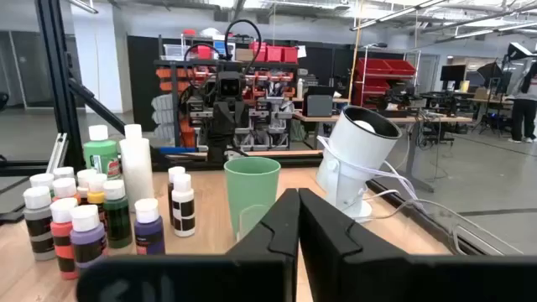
To centre the black-labelled bottle at pixel (38,216) in view, should the wrist camera pan right or left?
left
Starting at the middle of the photo, does the path to the black-labelled bottle at pixel (38,216) head towards or away from the left border?
towards
